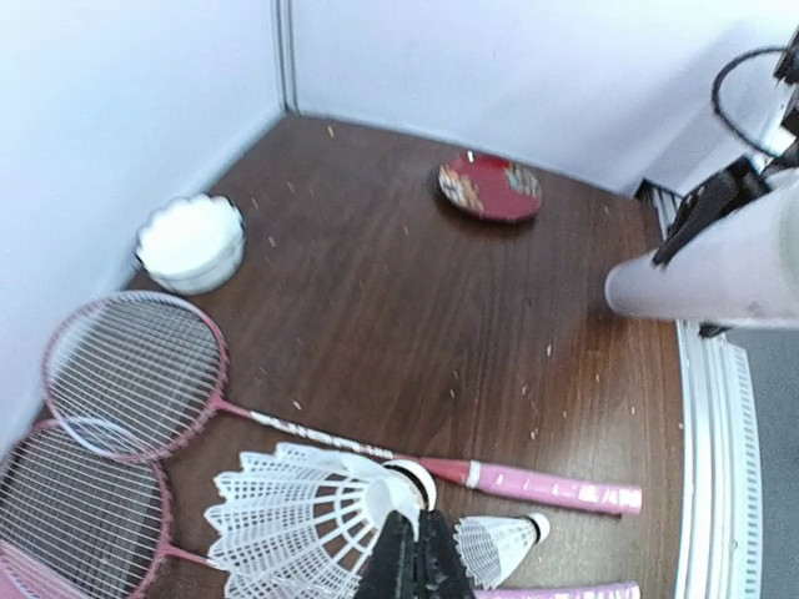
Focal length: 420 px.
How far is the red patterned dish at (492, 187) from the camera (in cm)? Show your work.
True span ~ 15.8 cm
Edges: (438, 175), (542, 201)
Apparent span = sqrt((542 - 438)**2 + (201 - 175)**2) = 107 px
Depth = focal length * true span / apparent span = 420 * 15.8 / 107 = 62.0 cm
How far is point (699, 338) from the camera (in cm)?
47.4
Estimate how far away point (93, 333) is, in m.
0.40
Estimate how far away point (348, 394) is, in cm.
40.0
